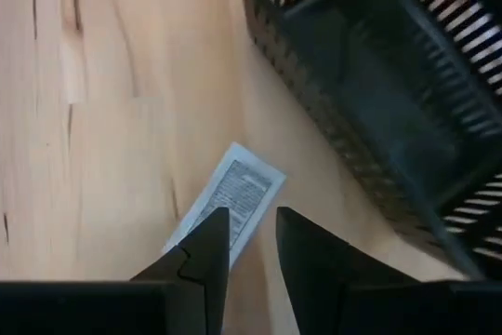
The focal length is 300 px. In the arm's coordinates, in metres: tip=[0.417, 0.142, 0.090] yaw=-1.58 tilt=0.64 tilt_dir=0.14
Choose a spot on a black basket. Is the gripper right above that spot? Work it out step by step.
Black basket: pixel (399, 71)
Where the gripper would land: (257, 231)
Error right in the picture: about 0.077 m
Error up in the picture: about 0.082 m
Picture right, in the arm's axes = (cos(yaw), sin(yaw)) = (cos(-1.58), sin(-1.58)) = (-0.009, -1.000)
Picture up, in the arm's axes = (-sin(yaw), cos(yaw)) = (1.000, -0.009)
Move = error right * picture right + error up * picture up = 0.077 * (-0.009, -1.000) + 0.082 * (1.000, -0.009) = (0.081, -0.078) m
New position = tip + move = (0.417, 0.142) + (0.081, -0.078) = (0.498, 0.064) m
Length of the move = sqrt(0.081^2 + (-0.078)^2) = 0.112 m
Lined up (within 0.02 m)? 0.112 >= 0.02, so no
